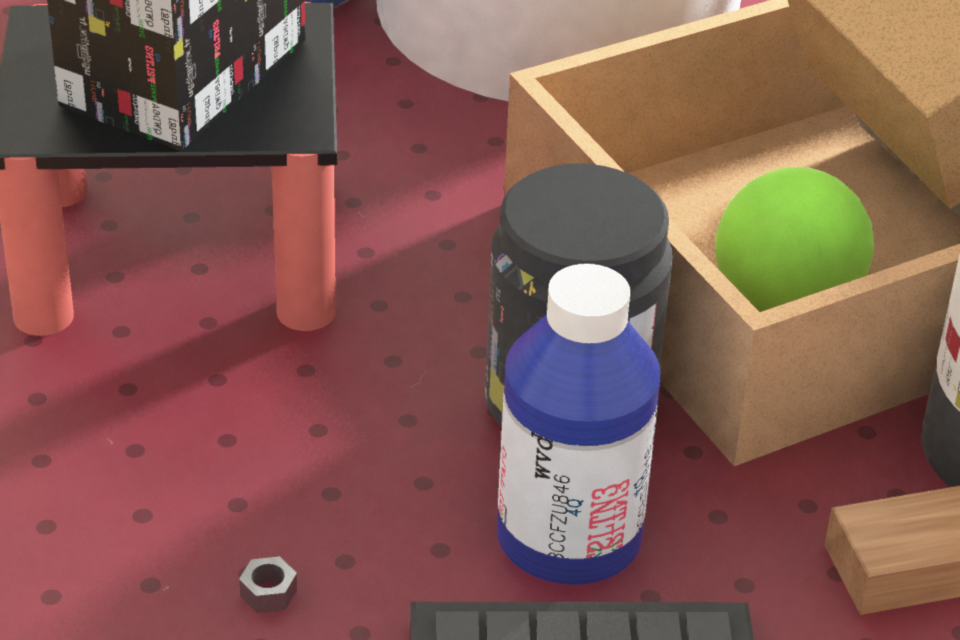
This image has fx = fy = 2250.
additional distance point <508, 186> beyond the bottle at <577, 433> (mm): 228
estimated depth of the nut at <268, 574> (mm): 881
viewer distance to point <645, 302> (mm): 895
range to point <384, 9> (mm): 1175
